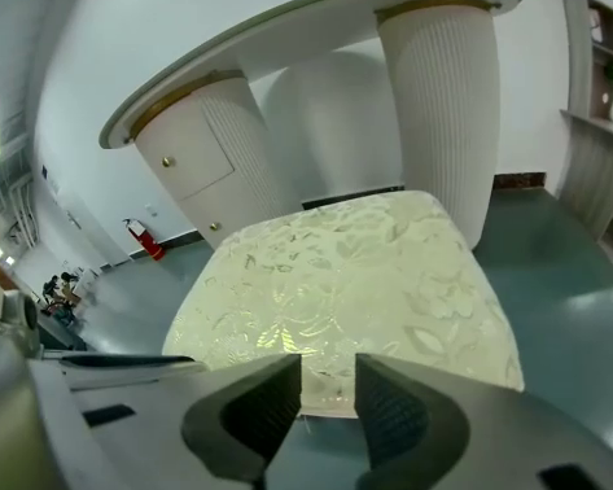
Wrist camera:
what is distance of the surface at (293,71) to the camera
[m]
Approximately 0.705 meters.

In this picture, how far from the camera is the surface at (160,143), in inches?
Approximately 16.9 inches.

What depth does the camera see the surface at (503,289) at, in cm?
Approximately 48.2 centimeters.

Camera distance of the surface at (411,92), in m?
Approximately 0.359 meters.

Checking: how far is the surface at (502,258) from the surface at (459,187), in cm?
Approximately 41.8 centimeters.

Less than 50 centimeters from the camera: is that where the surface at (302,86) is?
No.

